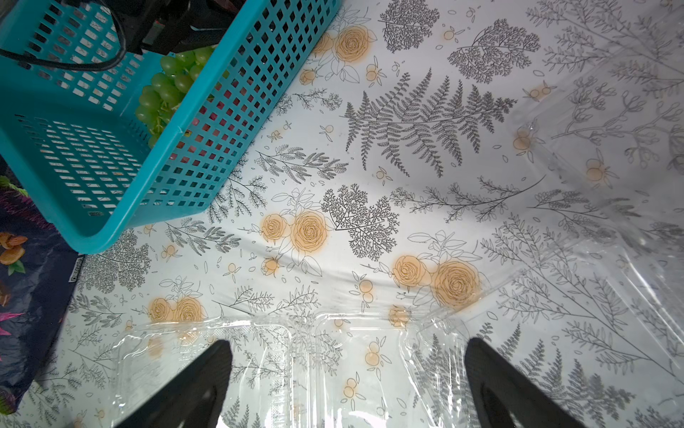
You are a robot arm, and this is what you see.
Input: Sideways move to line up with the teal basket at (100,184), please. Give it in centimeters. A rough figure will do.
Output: Roughly 24 cm to the left.
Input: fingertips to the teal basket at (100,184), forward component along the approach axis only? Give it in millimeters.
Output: Something like 159 mm.
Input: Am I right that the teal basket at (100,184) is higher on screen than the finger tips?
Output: Yes.
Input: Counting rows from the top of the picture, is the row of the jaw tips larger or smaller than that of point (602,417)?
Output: The row number is smaller for the jaw tips.
